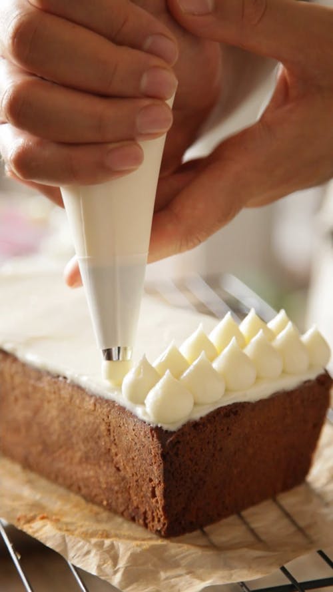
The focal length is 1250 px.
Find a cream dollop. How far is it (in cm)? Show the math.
Pixel: (292, 350)
Endpoints: (286, 325), (299, 373)
Size in pixels = √((299 - 286)² + (373 - 325)²) = 50 px
Actual size ≈ 2.1 cm
Distance from the camera = focal length · actual size / size in pixels = 1250 · 2.1 / 50 = 52.5 cm
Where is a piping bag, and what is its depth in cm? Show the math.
Pixel: (115, 253)
Endpoints: (107, 379), (169, 101)
Size in pixels = √((169 - 107)² + (379 - 101)²) = 285 px
Actual size ≈ 10.4 cm
Distance from the camera = focal length · actual size / size in pixels = 1250 · 10.4 / 285 = 45.6 cm
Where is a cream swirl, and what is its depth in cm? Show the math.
Pixel: (169, 401)
Endpoints: (160, 423), (176, 379)
Size in pixels = √((176 - 160)² + (423 - 379)²) = 47 px
Actual size ≈ 1.8 cm
Distance from the camera = focal length · actual size / size in pixels = 1250 · 1.8 / 47 = 47.9 cm
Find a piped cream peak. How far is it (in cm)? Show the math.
Pixel: (236, 367)
Endpoints: (226, 347), (246, 389)
Size in pixels = √((246 - 226)² + (389 - 347)²) = 47 px
Actual size ≈ 1.9 cm
Distance from the camera = focal length · actual size / size in pixels = 1250 · 1.9 / 47 = 50.5 cm
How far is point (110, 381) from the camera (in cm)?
51.0
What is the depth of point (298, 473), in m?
0.553
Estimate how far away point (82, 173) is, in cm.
43.2
